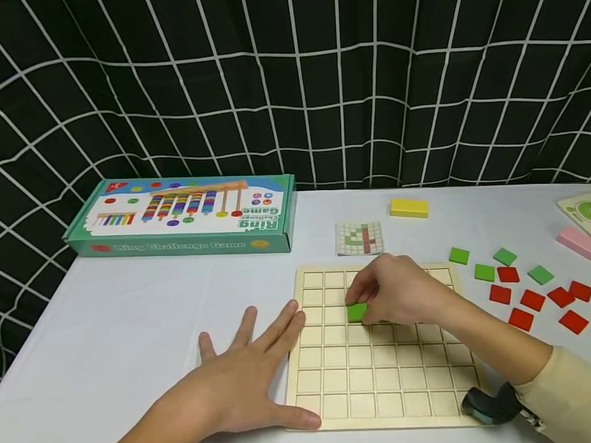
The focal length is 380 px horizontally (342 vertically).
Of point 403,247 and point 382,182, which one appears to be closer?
point 403,247

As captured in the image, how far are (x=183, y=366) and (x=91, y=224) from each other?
271 mm

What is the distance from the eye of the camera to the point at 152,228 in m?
0.573

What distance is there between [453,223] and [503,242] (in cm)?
7.8

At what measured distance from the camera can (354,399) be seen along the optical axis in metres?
0.410

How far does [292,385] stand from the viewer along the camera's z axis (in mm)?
431

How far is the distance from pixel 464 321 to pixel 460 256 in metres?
0.203

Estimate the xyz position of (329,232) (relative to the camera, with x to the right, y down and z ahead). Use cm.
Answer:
(5.3, 1.9, 58.7)

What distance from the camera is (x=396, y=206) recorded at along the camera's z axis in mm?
597

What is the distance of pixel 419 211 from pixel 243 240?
275mm

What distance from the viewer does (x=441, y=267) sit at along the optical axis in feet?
1.679

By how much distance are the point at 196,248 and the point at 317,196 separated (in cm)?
21.9

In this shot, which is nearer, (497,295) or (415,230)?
(497,295)

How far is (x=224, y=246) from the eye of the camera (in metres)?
0.566

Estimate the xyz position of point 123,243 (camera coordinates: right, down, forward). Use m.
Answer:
(-0.241, 0.034, 0.579)

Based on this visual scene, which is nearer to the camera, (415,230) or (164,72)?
(164,72)

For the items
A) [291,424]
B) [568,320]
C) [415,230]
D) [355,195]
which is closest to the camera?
[291,424]

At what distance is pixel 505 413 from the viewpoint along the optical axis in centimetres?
33.9

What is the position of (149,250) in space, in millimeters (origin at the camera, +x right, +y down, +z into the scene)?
(-207, 45, 580)

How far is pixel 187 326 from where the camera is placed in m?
0.502

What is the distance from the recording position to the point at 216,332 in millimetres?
491

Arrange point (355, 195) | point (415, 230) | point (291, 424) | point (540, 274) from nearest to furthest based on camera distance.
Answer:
1. point (291, 424)
2. point (540, 274)
3. point (415, 230)
4. point (355, 195)

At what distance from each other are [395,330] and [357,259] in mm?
128
